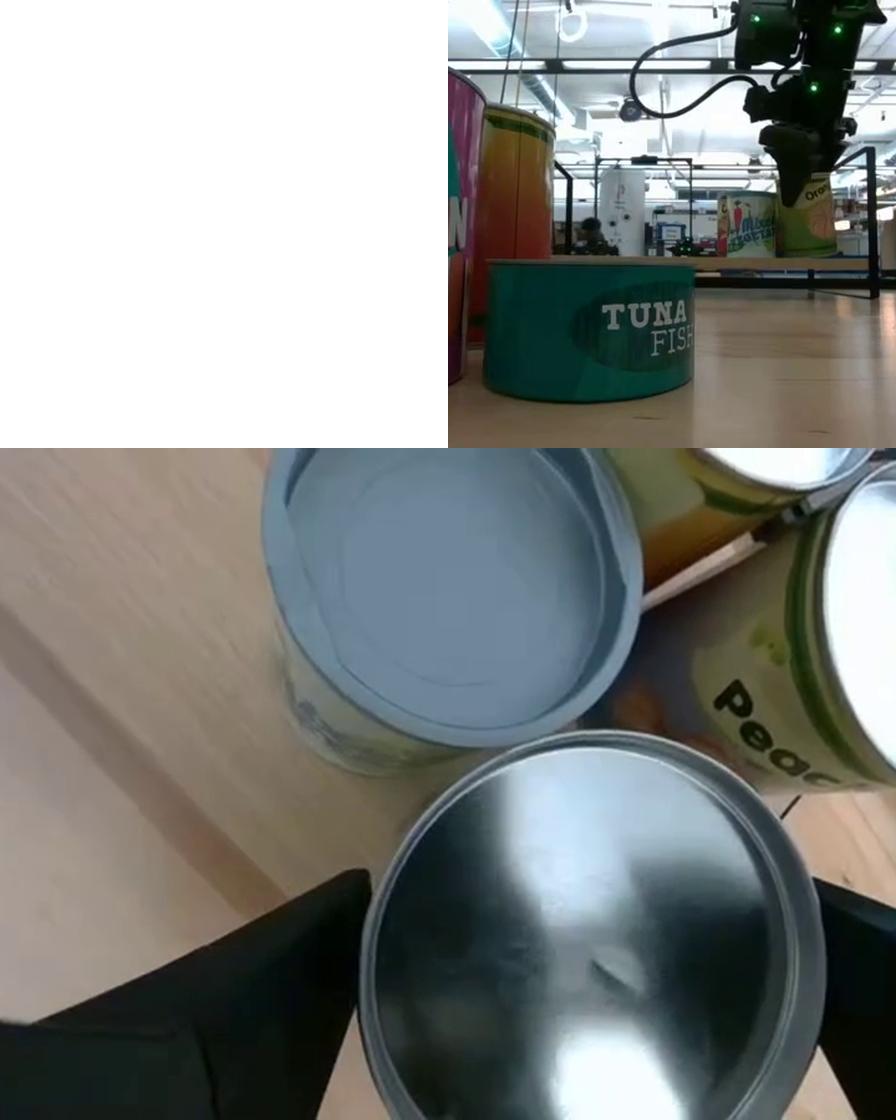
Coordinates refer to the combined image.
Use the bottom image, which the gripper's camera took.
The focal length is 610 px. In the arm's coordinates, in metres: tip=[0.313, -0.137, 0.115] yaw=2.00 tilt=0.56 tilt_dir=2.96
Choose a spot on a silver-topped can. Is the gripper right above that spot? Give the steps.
Silver-topped can: at (583, 936)
Spot straight below the gripper: (582, 889)
Offset right in the picture ~ -0.011 m
Offset up in the picture ~ -0.005 m
Picture right, in the arm's axes = (cos(yaw), sin(yaw)) = (cos(2.00), sin(2.00)) = (-0.416, 0.909)
Picture up, in the arm's axes = (-sin(yaw), cos(yaw)) = (-0.909, -0.416)
Move = offset right * picture right + offset up * picture up = -0.011 * (-0.416, 0.909) + (-0.005) * (-0.909, -0.416) = (0.009, -0.008) m
Target = tip + move = (0.313, -0.137) + (0.009, -0.008) = (0.322, -0.145) m
Distance to move = sqrt(0.009**2 + (-0.008)**2) = 0.012 m
Lined up (within 0.02 m)? 0.012 < 0.02, so yes
